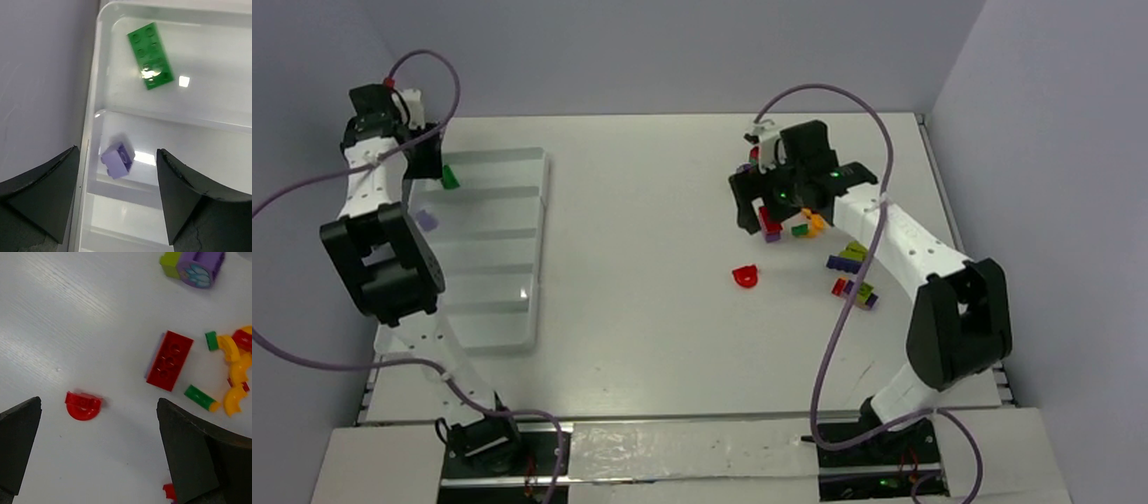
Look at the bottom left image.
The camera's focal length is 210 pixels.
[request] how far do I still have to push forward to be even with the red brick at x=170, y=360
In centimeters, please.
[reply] 8.4 cm.
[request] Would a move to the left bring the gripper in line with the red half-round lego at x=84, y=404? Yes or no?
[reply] Yes.
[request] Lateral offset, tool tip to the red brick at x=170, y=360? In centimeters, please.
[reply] 7.9 cm to the right.
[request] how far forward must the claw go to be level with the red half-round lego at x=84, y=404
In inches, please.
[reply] 2.6 in.
